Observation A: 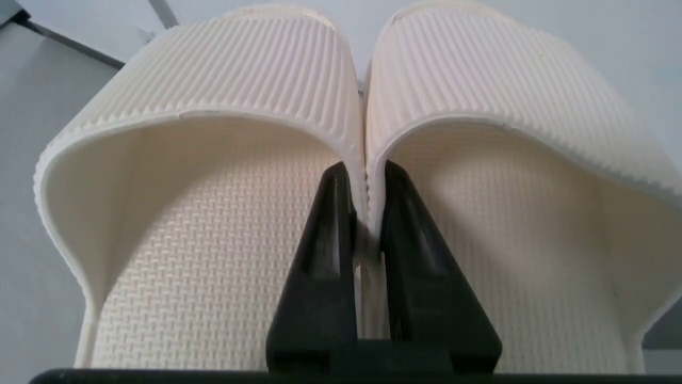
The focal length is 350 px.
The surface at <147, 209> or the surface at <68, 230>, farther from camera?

the surface at <147, 209>

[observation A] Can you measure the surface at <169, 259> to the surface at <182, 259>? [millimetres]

approximately 10 millimeters

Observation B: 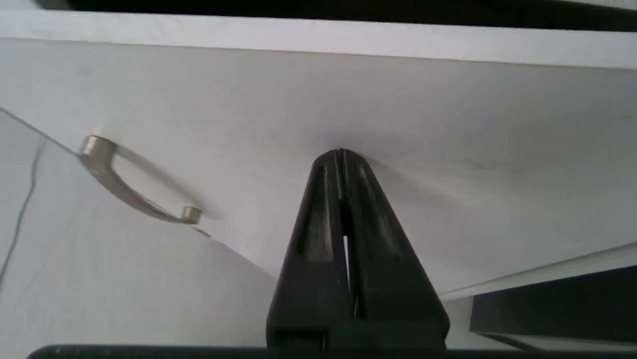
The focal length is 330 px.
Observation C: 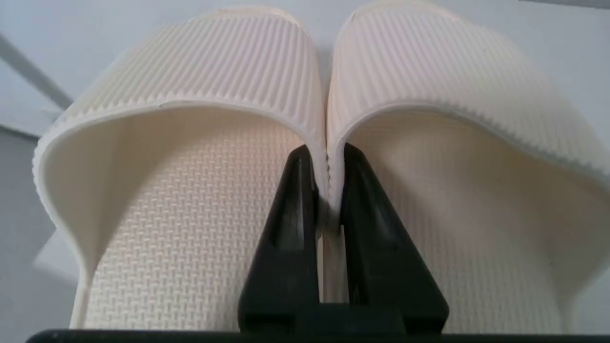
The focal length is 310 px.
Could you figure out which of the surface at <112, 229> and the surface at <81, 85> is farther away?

the surface at <81, 85>

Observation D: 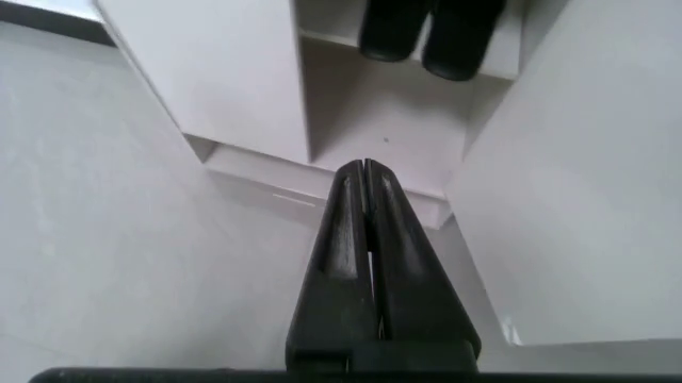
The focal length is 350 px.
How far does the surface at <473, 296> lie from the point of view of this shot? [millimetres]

approximately 660 millimeters

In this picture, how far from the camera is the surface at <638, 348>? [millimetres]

approximately 591 millimeters

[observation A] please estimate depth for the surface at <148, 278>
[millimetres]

approximately 172 millimeters

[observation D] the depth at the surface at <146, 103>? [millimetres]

approximately 889 millimeters

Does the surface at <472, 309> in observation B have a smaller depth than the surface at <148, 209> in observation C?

no

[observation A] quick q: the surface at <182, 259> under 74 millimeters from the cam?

no

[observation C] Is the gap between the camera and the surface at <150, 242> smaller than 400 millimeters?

yes

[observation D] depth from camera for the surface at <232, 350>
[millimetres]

approximately 640 millimeters

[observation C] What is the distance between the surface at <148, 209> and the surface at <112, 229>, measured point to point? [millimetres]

approximately 33 millimeters

